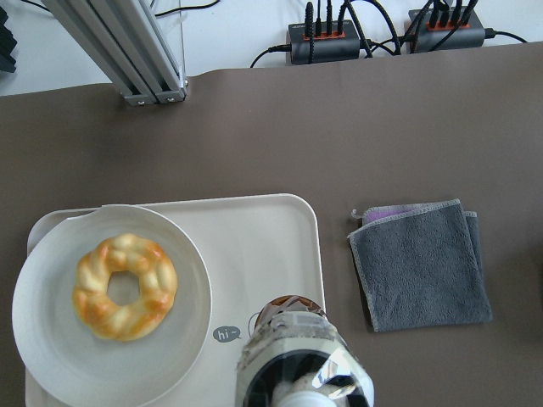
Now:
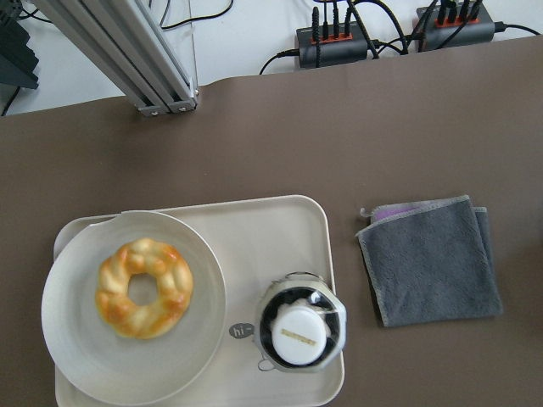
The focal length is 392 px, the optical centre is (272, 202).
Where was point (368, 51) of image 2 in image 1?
[361, 50]
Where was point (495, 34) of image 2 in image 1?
[485, 40]
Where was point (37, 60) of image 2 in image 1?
[16, 42]
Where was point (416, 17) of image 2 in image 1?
[408, 19]
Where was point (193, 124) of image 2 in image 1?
[182, 116]
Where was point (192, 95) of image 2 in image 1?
[181, 85]
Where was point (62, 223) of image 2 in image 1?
[37, 216]
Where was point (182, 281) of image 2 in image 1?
[166, 280]
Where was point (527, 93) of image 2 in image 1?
[519, 100]
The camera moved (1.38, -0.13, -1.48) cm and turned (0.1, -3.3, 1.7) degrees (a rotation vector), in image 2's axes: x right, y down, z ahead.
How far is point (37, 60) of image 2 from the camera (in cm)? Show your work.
Same point in image 1: (16, 42)
Lens distortion: small
Without the rotation = (16, 42) rotated by (-0.1, 3.3, -1.7) degrees = (43, 55)
Shift in x = 43 - 37 = 6 px, too small to triangulate
Estimated depth: about 59.3 cm
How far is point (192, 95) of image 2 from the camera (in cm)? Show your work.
Same point in image 1: (181, 85)
Lens distortion: small
Without the rotation = (181, 85) rotated by (-0.1, 3.3, -1.7) degrees = (201, 90)
Shift in x = 201 - 192 = 9 px, too small to triangulate
Estimated depth: about 44.8 cm
